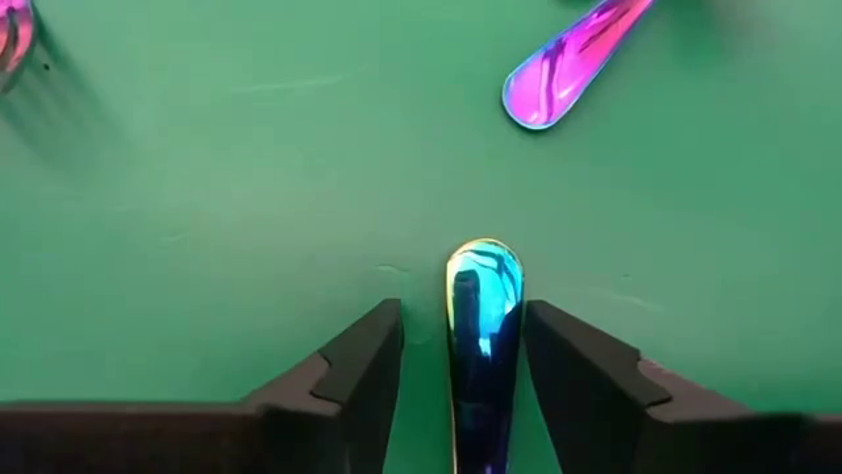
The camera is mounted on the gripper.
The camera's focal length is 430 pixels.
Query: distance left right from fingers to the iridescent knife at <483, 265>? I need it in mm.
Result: 4 mm to the right
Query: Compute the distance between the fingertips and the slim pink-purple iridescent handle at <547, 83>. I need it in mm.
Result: 64 mm
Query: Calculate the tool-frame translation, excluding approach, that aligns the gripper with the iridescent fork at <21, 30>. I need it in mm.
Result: 117 mm to the left and 68 mm up
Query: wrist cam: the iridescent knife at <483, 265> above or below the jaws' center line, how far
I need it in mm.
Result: 13 mm up
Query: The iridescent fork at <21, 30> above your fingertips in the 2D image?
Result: yes
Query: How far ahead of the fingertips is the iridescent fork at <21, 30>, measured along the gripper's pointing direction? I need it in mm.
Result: 29 mm
